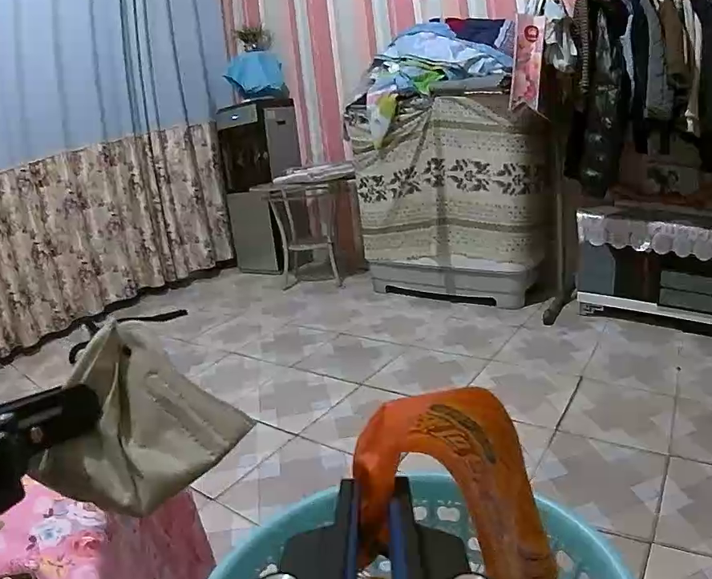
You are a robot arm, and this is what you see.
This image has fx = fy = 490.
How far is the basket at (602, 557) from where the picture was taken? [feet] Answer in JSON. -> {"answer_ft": 0.7}
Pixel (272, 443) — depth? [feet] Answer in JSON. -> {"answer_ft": 4.0}
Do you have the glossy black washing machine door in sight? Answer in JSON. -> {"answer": false}
